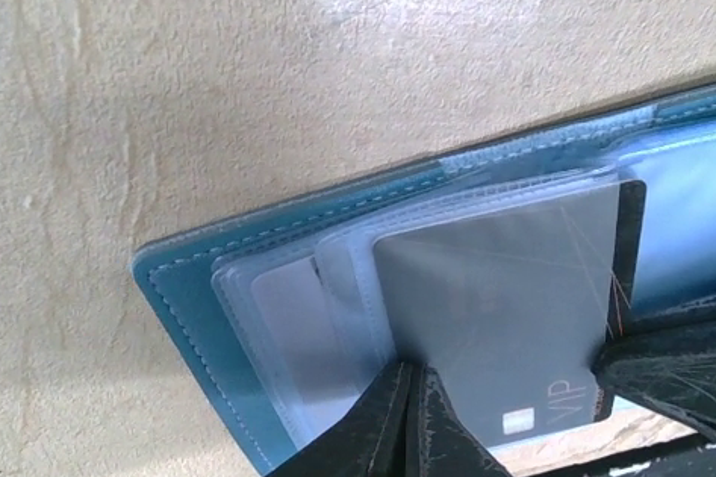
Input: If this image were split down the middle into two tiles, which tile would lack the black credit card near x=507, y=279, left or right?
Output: Left
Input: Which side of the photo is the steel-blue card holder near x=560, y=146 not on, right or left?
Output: Left
